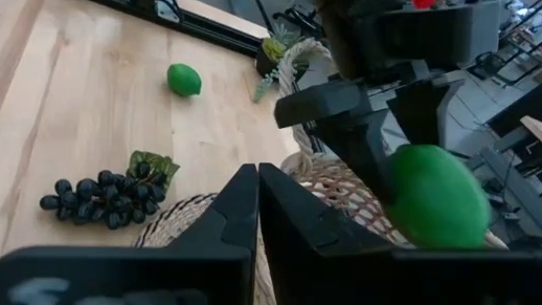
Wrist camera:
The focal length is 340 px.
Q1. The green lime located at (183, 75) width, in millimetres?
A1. Just about 56 mm.

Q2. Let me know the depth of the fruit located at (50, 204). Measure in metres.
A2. It's about 0.352 m away.

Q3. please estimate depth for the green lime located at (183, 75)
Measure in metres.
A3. The depth is 0.578 m.

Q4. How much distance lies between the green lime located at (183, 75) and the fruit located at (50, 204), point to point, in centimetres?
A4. Close to 30.1 cm.

